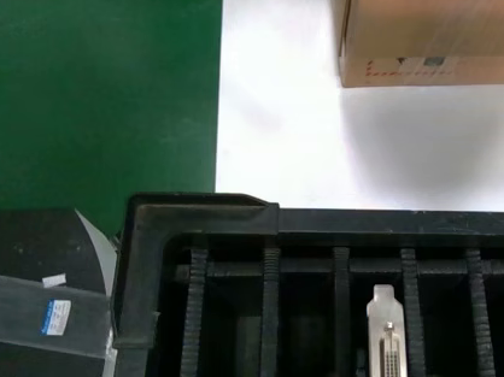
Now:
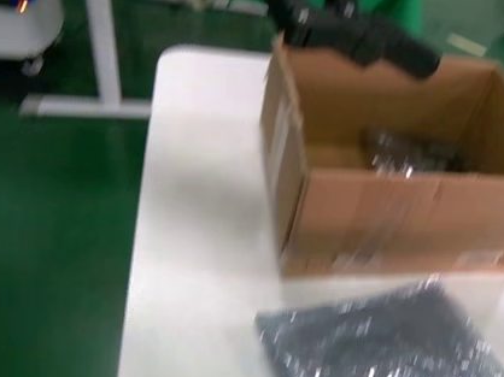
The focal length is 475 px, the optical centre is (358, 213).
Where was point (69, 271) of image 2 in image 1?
[170, 81]
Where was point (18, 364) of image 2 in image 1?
[139, 163]
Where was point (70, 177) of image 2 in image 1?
out of view
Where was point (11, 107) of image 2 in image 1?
out of view
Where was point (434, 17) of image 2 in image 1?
out of view
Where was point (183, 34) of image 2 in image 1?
out of view
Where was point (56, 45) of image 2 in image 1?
out of view
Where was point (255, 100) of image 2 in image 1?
out of view
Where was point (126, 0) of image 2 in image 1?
out of view
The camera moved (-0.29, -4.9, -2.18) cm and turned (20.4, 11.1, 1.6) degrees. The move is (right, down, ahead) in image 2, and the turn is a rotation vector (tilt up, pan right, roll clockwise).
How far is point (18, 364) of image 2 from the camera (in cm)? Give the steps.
In image 1: (139, 163)
Lens distortion: too large to triangulate
Depth ≈ 105.6 cm
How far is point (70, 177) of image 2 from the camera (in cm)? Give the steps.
In image 1: out of view, so can't triangulate
Depth ≈ 144.6 cm
